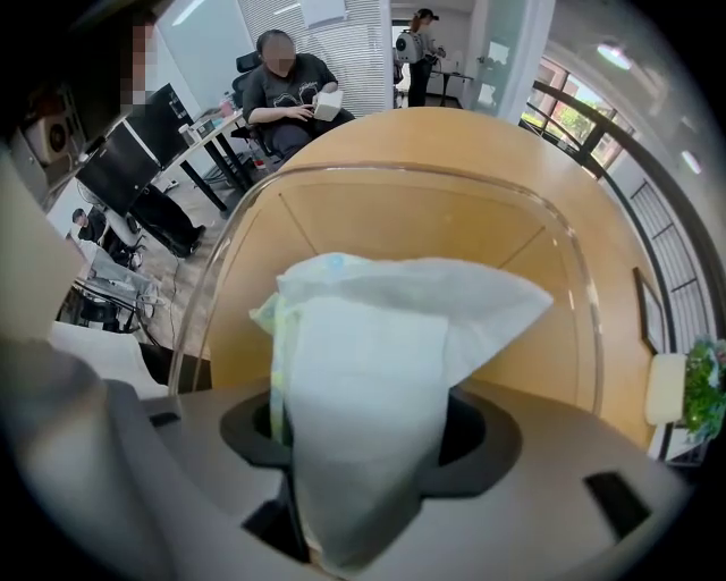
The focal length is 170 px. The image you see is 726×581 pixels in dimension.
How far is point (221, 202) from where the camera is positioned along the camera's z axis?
120.2 cm

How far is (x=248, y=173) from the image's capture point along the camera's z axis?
1.354 m

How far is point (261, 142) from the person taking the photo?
0.865 metres

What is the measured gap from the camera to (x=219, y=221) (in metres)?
1.194

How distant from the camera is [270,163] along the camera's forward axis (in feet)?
3.559

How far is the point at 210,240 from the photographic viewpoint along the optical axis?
1.136 metres

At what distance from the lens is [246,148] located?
126.8 cm

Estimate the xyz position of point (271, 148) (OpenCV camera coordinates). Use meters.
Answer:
(-0.633, -0.966, 0.916)

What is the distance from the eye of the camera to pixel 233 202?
4.102 ft

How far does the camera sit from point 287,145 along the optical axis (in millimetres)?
876
